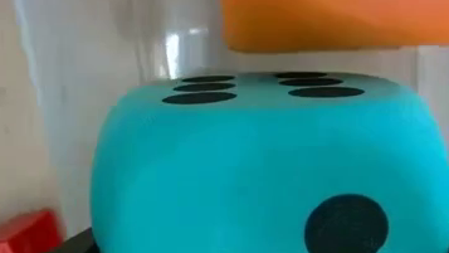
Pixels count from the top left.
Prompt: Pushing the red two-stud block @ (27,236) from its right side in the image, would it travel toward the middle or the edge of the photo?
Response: The edge.

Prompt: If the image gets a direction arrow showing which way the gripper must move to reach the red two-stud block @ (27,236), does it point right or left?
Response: Left.

